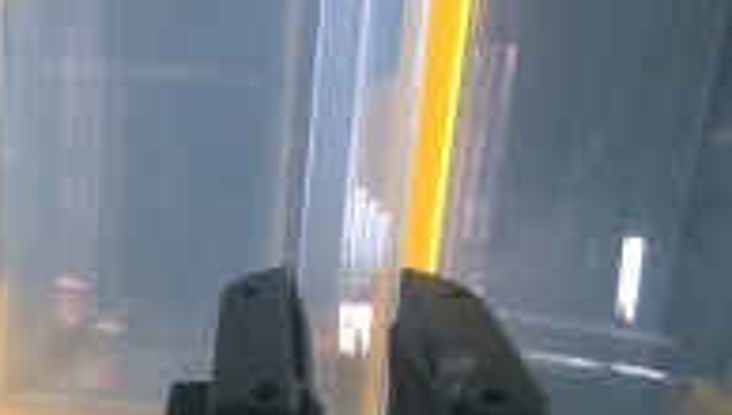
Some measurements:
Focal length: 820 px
Of the spot at pixel (450, 88) and the spot at pixel (564, 201), the camera is closer to the spot at pixel (450, 88).
The depth of the spot at pixel (609, 149) is 24.0 centimetres.
The z-distance from the camera to the spot at pixel (662, 141) is 24.0 centimetres.
The distance from the camera to the spot at pixel (556, 277) is 24.4 centimetres.
The depth of the spot at pixel (345, 401) is 9.6 centimetres.
The Euclidean distance from the spot at pixel (450, 88) to the spot at pixel (564, 201) measures 9.1 centimetres.
The depth of the spot at pixel (549, 28) is 23.6 centimetres.
